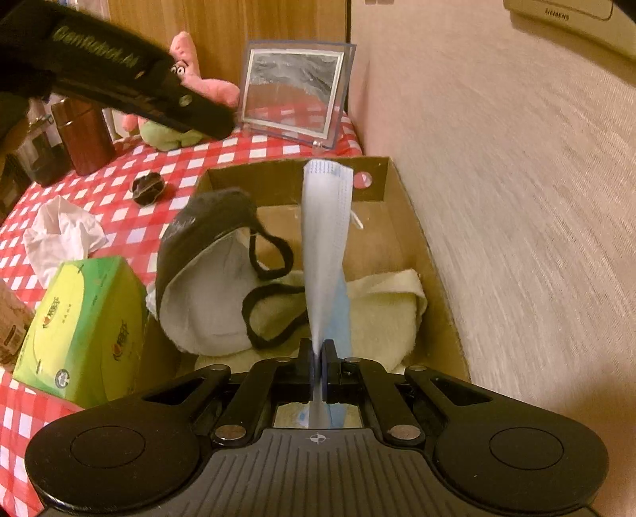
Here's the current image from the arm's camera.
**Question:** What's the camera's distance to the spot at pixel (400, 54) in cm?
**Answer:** About 23.3 cm

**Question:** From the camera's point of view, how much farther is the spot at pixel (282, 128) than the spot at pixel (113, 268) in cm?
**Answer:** About 25.8 cm

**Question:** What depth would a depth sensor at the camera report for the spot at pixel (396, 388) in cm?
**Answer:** About 7.5 cm

